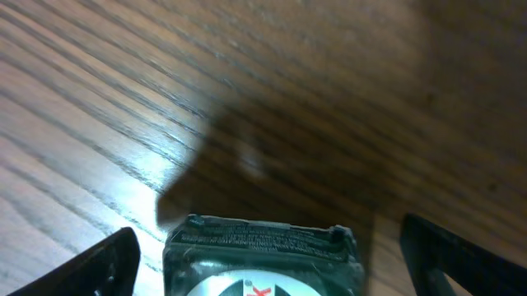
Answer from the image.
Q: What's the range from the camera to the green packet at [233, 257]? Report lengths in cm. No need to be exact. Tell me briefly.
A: The green packet sits about 8 centimetres away.
